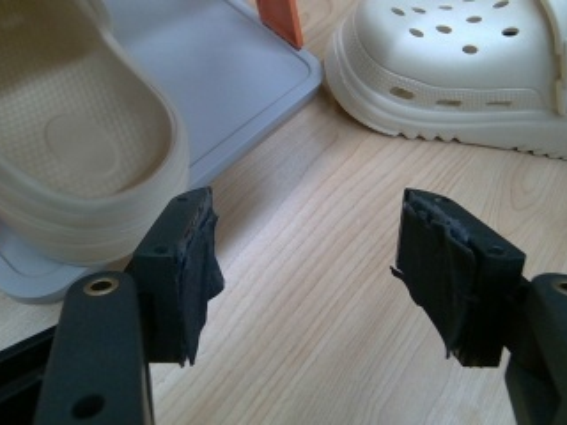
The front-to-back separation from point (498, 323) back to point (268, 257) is 5.4 inches.
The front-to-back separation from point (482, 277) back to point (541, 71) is 6.9 inches.
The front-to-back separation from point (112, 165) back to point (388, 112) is 3.7 inches.
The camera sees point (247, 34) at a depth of 11.0 inches.
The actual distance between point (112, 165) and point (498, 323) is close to 6.2 inches.
